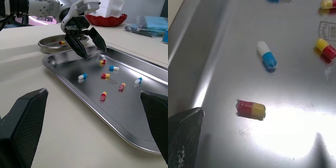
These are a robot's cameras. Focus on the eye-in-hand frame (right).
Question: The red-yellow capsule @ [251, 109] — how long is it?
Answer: 1.9 centimeters

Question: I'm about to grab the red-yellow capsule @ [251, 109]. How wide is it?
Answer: 1.1 centimeters

